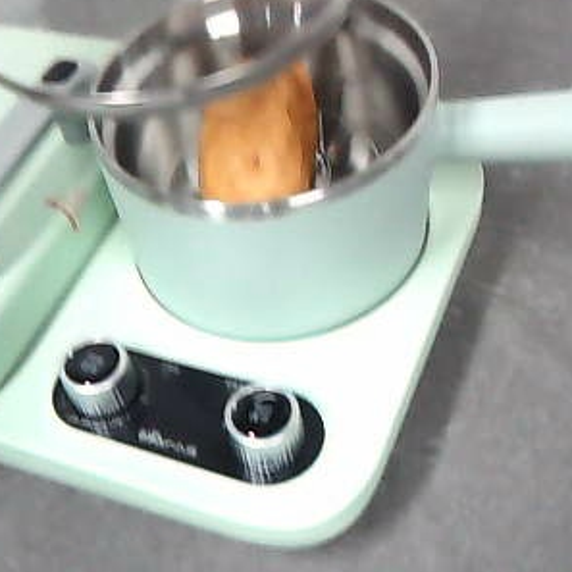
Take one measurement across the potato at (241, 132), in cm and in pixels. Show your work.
Physical size ≈ 5.4 cm
Opposite edges: (201, 132), (316, 132)
Size in pixels = 316 - 201 = 115 px
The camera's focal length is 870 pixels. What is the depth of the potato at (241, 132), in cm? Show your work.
Depth = focal length × physical size / size in pixels = 870 × 5.4 / 115 = 40.9 cm
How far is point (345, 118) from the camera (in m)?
0.417
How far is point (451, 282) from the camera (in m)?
0.434
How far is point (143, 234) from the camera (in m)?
0.397
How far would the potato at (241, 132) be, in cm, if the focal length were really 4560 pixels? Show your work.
Depth = focal length × physical size / size in pixels = 4560 × 5.4 / 115 = 214.1 cm
